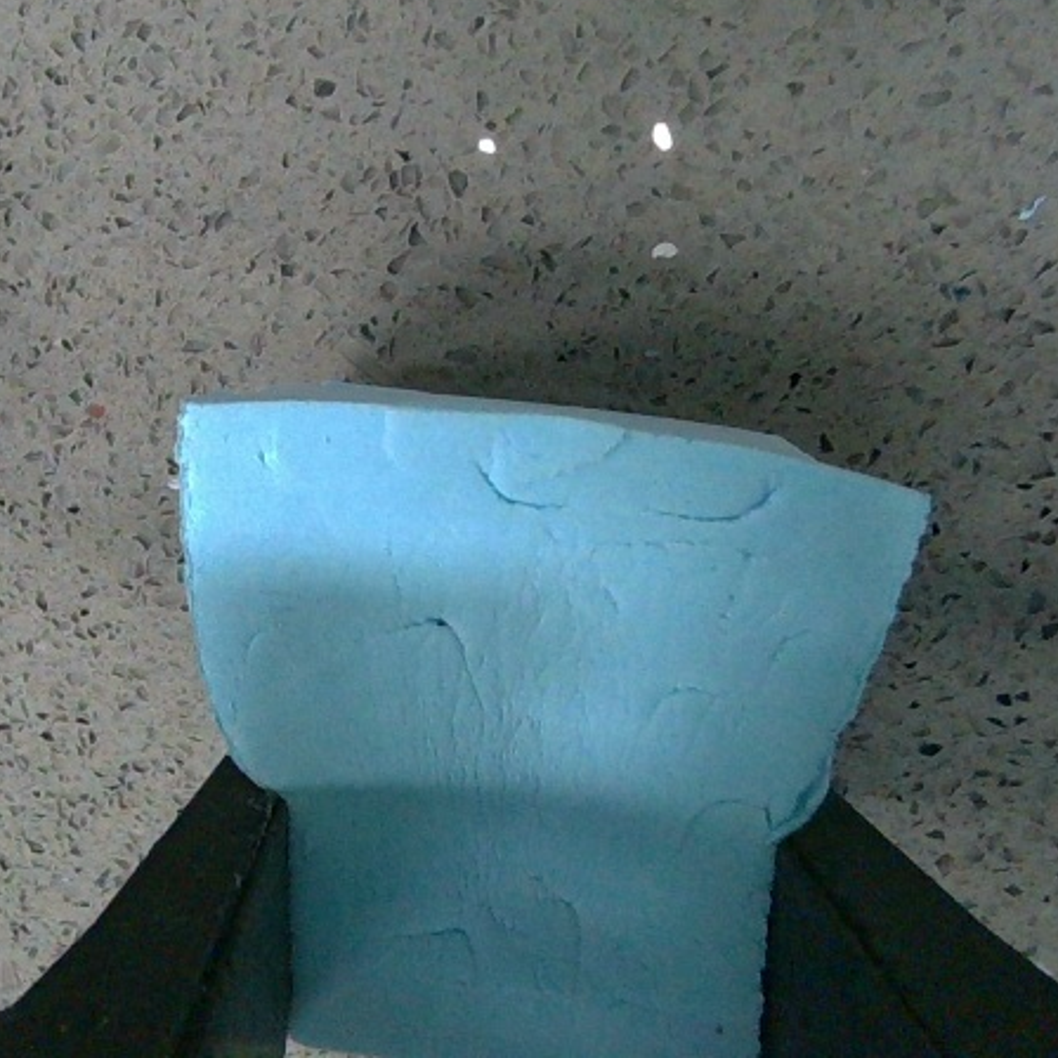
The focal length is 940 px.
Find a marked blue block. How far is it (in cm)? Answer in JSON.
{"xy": [537, 655], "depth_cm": 7.5}
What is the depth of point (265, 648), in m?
0.079
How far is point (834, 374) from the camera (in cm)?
12.7
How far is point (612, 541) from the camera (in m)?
0.073
